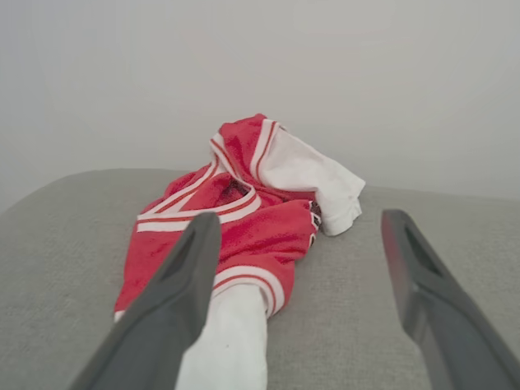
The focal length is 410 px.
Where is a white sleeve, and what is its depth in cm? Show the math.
Pixel: (298, 169)
Endpoints: (267, 153), (357, 216)
Size in the image = √((357 − 267)² + (216 − 153)²) = 110 px
Actual size ≈ 10.7 cm
Depth = focal length × actual size / size in the image = 410 × 10.7 / 110 = 39.9 cm
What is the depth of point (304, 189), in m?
0.377
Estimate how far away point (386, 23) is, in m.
0.597
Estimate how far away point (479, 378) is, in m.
0.061
